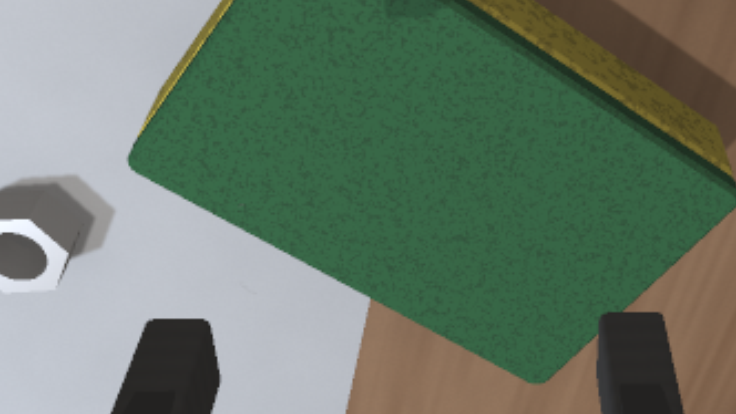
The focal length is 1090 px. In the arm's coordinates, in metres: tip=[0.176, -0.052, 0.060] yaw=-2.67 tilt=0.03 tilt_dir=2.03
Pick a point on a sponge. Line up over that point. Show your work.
Sponge: at (431, 136)
Spot straight below the gripper: (430, 57)
Gap right in the image ≈ 0.000 m
Gap up in the image ≈ -0.016 m
Image right, in the arm's axes = (cos(yaw), sin(yaw)) = (cos(-2.67), sin(-2.67)) = (-0.891, -0.454)
Image up, in the arm's axes = (-sin(yaw), cos(yaw)) = (0.454, -0.891)
Move = gap right × image right + gap up × image up = 0.000 × (-0.891, -0.454) + (-0.016) × (0.454, -0.891) = (-0.007, 0.014) m
Target = tip + move = (0.176, -0.052) + (-0.007, 0.014) = (0.169, -0.038) m
Length of the move = √((-0.007)² + 0.014²) = 0.016 m
Lined up already (within 0.02 m)? 0.016 < 0.02, so yes
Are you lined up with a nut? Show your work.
Nut: at (16, 257)
Spot straight below the gripper: (430, 57)
Gap right in the image ≈ -0.093 m
Gap up in the image ≈ -0.061 m
Image right, in the arm's axes = (cos(yaw), sin(yaw)) = (cos(-2.67), sin(-2.67)) = (-0.891, -0.454)
Image up, in the arm's axes = (-sin(yaw), cos(yaw)) = (0.454, -0.891)
Move = gap right × image right + gap up × image up = -0.093 × (-0.891, -0.454) + (-0.061) × (0.454, -0.891) = (0.055, 0.097) m
Target = tip + move = (0.176, -0.052) + (0.055, 0.097) = (0.231, 0.045) m
Length of the move = √(0.055² + 0.097²) = 0.112 m
Lined up (within 0.02 m)? 0.112 ≥ 0.02, so no
